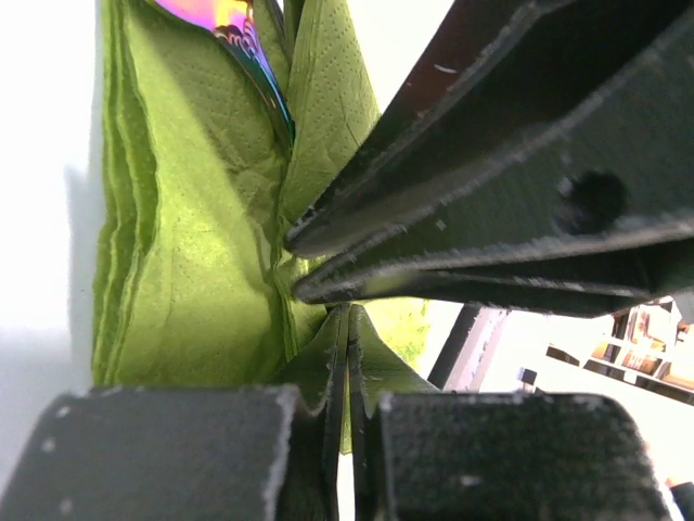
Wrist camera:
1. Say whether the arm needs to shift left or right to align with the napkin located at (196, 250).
Left
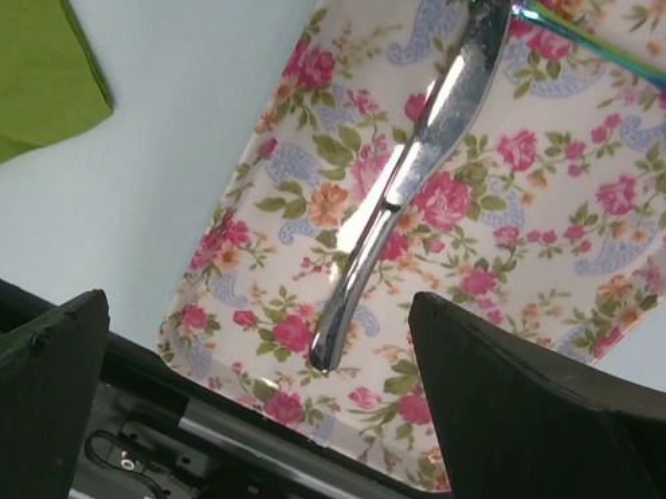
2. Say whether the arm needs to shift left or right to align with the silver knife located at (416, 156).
Right
